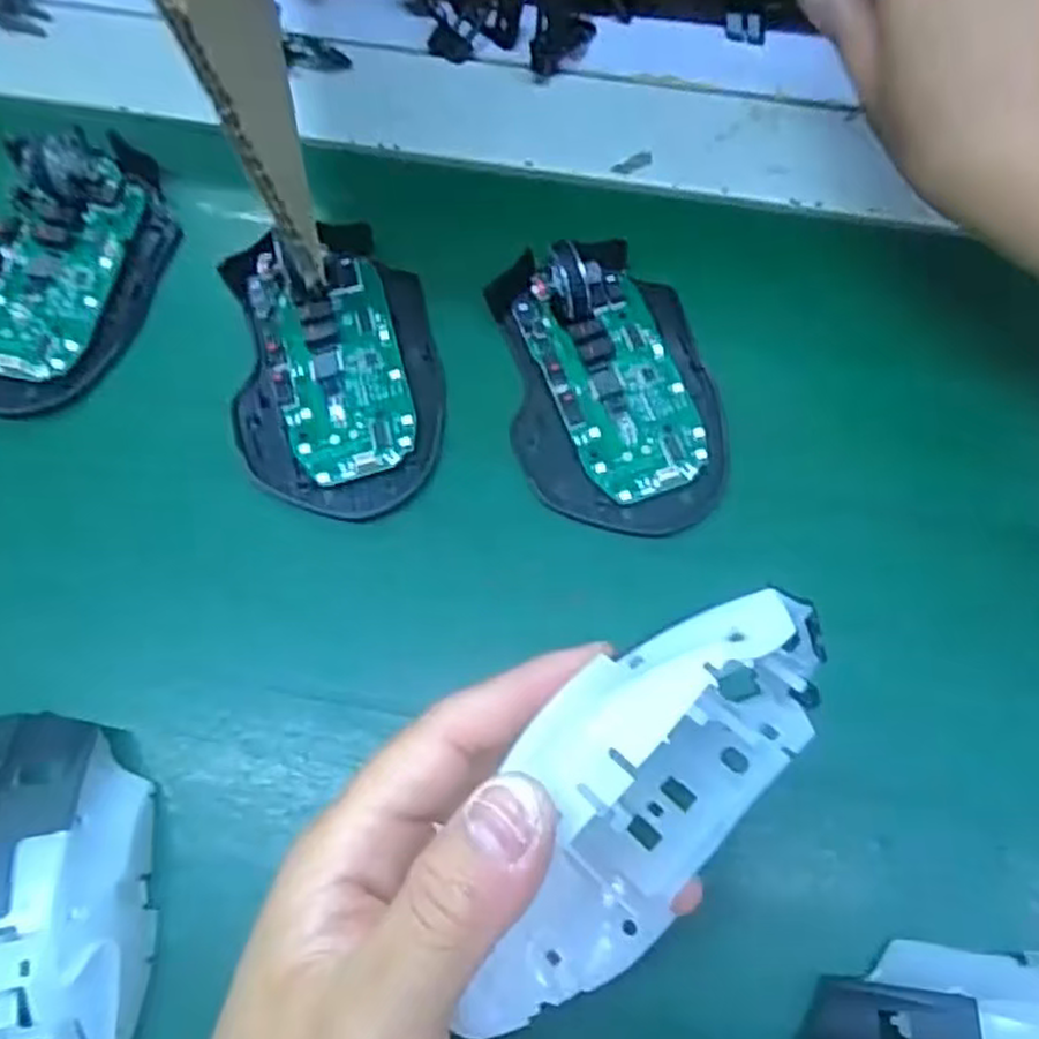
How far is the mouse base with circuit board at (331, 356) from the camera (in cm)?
31.9
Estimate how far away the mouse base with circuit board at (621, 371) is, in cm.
31.4
